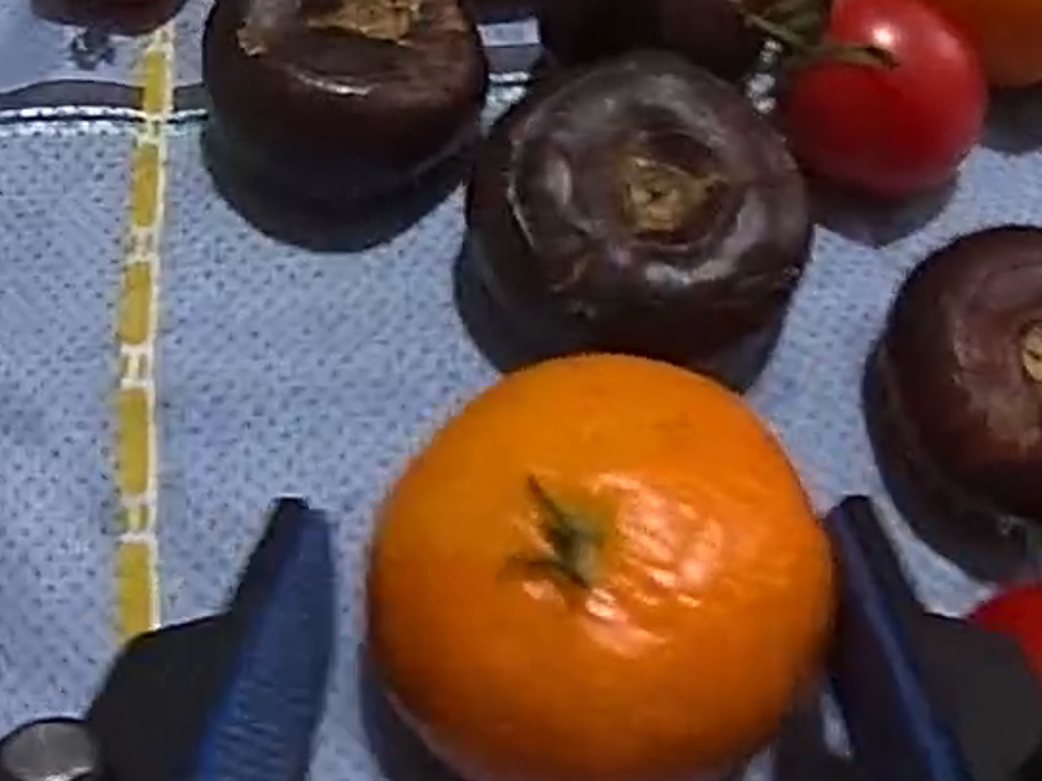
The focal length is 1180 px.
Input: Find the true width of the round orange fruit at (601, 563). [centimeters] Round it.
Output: Best guess: 4 cm.
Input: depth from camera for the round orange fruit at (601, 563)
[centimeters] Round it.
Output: Its depth is about 10 cm.
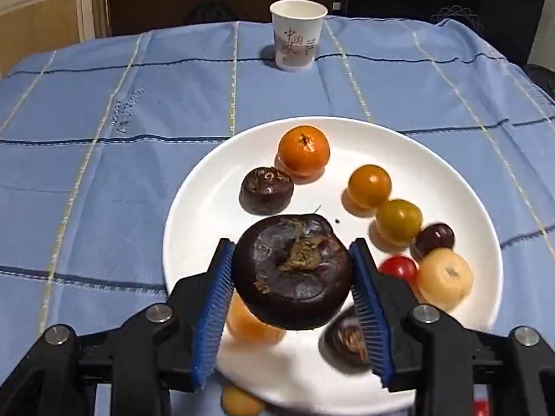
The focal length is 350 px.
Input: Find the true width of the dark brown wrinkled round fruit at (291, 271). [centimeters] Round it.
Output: Best guess: 4 cm.
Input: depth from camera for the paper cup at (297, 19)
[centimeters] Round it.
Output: Its depth is about 39 cm.
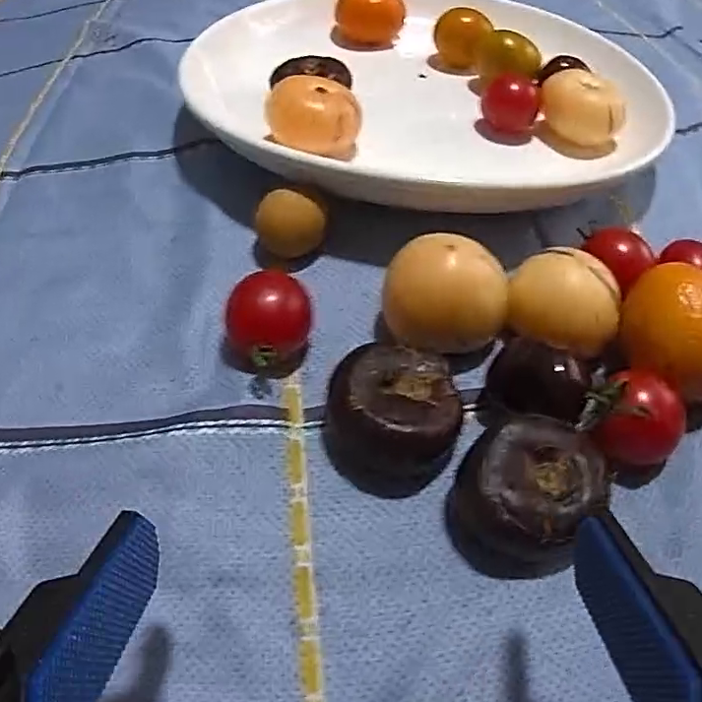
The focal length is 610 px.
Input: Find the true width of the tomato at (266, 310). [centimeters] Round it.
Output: Best guess: 3 cm.
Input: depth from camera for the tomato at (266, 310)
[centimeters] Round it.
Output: Its depth is about 19 cm.
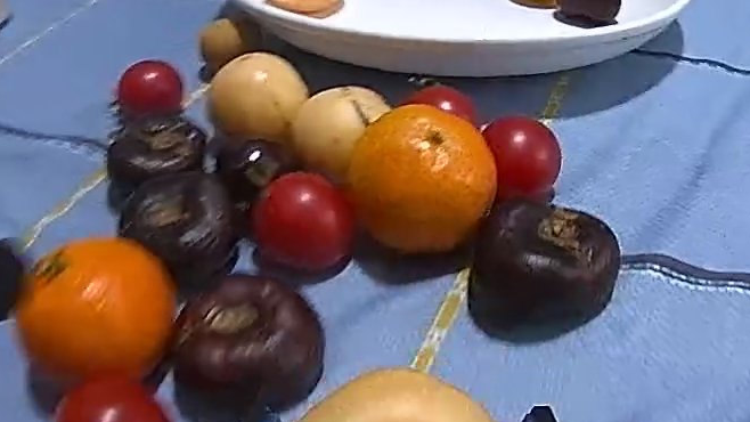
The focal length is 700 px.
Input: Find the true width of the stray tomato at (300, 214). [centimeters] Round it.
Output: Best guess: 3 cm.
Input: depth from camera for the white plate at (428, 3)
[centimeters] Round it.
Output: Its depth is about 36 cm.
